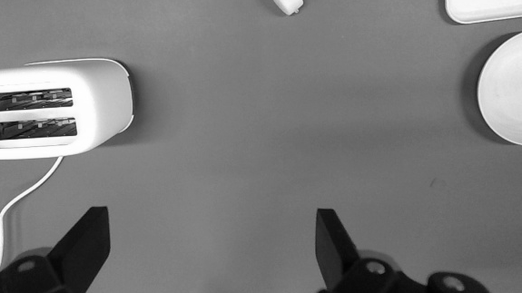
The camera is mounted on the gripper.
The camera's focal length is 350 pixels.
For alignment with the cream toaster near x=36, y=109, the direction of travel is left.
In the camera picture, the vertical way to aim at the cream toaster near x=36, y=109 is up.
